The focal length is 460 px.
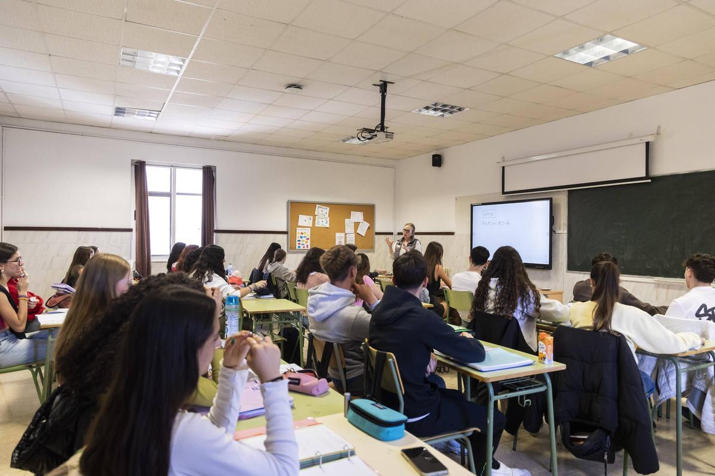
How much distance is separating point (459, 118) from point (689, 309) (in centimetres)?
395

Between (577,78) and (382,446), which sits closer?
(382,446)

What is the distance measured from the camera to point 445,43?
406 centimetres

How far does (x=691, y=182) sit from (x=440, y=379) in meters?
4.35

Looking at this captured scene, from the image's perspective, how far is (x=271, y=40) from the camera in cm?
402

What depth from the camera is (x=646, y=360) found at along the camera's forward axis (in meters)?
3.03

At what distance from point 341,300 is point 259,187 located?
6064 mm

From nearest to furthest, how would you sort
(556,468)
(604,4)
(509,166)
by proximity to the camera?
(556,468) → (604,4) → (509,166)

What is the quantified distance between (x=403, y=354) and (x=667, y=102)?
494 cm

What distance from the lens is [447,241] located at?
27.5 feet

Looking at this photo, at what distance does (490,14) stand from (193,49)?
8.49 ft

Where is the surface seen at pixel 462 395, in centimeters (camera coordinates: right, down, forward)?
(55, 82, 243)

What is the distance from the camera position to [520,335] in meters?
2.99

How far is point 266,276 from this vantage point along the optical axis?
20.1 feet

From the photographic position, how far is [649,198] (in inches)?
211

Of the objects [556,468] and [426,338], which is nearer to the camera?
[426,338]

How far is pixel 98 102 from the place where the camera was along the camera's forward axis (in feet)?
19.2

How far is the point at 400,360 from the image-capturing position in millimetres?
2119

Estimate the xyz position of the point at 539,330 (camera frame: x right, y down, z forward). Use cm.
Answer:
(137, 70, 350)

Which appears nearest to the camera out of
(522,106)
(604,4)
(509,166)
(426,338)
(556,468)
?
(426,338)

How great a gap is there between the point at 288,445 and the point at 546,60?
443 cm

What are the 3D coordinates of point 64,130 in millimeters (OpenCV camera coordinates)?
(-4358, -1601, 6906)

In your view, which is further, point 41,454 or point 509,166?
point 509,166
